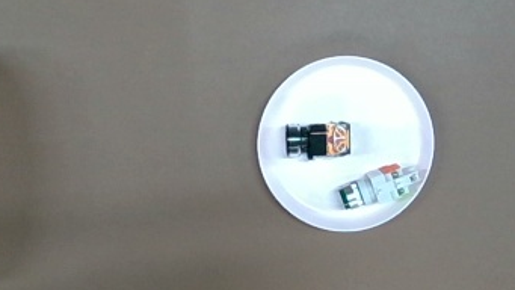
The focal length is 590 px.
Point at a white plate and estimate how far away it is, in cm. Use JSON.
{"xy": [354, 89], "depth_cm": 61.9}
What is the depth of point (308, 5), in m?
0.616
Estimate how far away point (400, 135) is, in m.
0.623
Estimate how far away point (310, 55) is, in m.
0.621
